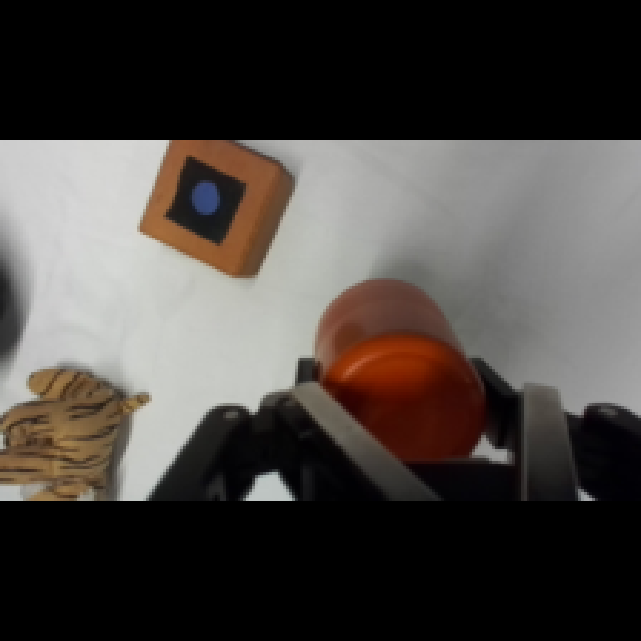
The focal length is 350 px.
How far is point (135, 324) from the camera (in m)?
0.31
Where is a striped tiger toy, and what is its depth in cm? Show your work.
Pixel: (58, 430)
Opposite edges: (11, 409), (111, 458)
Apparent size = sqrt((111 - 11)**2 + (458 - 409)**2) = 111 px
True size ~ 8.6 cm
Distance from the camera = focal length * true size / apparent size = 350 * 8.6 / 111 = 27.1 cm
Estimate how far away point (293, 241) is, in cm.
28.4
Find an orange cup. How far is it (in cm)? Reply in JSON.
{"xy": [393, 364], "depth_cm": 12.0}
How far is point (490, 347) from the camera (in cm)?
27.0
